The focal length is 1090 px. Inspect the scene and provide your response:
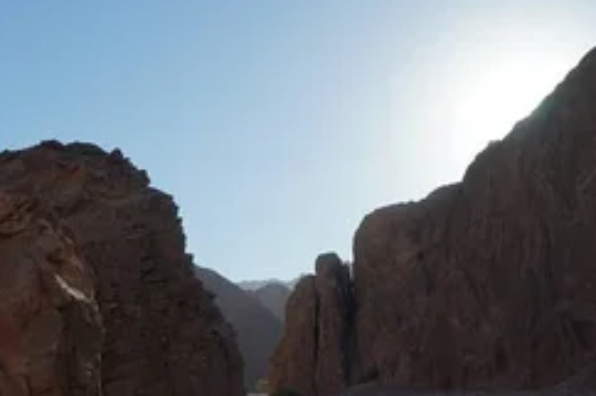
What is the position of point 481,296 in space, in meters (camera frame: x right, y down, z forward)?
(10.65, 5.69, 63.14)

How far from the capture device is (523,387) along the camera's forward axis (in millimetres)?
55274

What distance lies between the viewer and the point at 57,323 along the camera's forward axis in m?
16.2

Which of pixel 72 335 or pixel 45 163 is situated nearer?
pixel 72 335

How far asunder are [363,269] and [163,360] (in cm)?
5142

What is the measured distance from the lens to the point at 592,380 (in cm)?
4603

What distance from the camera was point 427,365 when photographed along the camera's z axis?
65.5 metres

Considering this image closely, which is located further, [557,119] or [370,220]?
[370,220]

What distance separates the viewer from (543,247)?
5900cm

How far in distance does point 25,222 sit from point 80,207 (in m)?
13.7

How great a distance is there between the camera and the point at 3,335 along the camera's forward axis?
16.1 m

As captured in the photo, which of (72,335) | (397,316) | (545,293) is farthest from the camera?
(397,316)

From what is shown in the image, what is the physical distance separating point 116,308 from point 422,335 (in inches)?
1620

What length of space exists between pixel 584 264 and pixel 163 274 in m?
32.1

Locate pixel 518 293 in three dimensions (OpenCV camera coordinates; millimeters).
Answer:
(11981, 5204, 59104)

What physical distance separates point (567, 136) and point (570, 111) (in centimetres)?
151

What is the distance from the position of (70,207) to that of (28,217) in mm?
13651

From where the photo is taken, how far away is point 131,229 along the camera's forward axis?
30.0 meters

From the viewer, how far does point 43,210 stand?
59.2 feet

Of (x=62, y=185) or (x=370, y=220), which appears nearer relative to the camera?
(x=62, y=185)

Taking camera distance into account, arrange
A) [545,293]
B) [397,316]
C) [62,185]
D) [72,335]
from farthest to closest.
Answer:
[397,316], [545,293], [62,185], [72,335]

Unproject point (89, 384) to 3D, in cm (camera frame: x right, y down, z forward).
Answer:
(-314, 283, 1678)

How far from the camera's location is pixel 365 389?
70426mm
